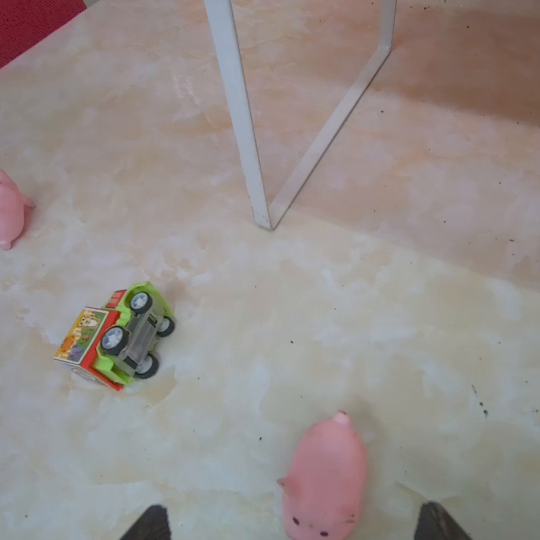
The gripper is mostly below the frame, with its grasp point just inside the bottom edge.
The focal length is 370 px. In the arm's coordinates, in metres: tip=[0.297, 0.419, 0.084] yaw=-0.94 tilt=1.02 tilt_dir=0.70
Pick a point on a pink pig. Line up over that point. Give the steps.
Pink pig: pixel (321, 482)
Spot straight below the gripper: (308, 538)
Error right in the image ≈ 0.006 m
Error up in the image ≈ 0.018 m
Image right, in the arm's axes = (cos(yaw), sin(yaw)) = (cos(-0.94), sin(-0.94)) = (0.590, -0.808)
Image up, in the arm's axes = (-sin(yaw), cos(yaw)) = (0.808, 0.590)
Move = error right * image right + error up * image up = 0.006 * (0.590, -0.808) + 0.018 * (0.808, 0.590) = (0.018, 0.006) m
New position = tip + move = (0.297, 0.419) + (0.018, 0.006) = (0.315, 0.425) m
Distance to move = sqrt(0.018^2 + 0.006^2) = 0.019 m
Lined up before the move (within 0.02 m)? 0.019 < 0.02, so yes
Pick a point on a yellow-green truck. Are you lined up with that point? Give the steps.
Yellow-green truck: pixel (123, 341)
Spot straight below the gripper: (308, 538)
Error right in the image ≈ -0.085 m
Error up in the image ≈ 0.076 m
Image right, in the arm's axes = (cos(yaw), sin(yaw)) = (cos(-0.94), sin(-0.94)) = (0.590, -0.808)
Image up, in the arm's axes = (-sin(yaw), cos(yaw)) = (0.808, 0.590)
Move = error right * image right + error up * image up = -0.085 * (0.590, -0.808) + 0.076 * (0.808, 0.590) = (0.011, 0.114) m
New position = tip + move = (0.297, 0.419) + (0.011, 0.114) = (0.308, 0.533) m
Distance to move = sqrt(0.011^2 + 0.114^2) = 0.115 m
Lined up (within 0.02 m)? 0.115 >= 0.02, so no
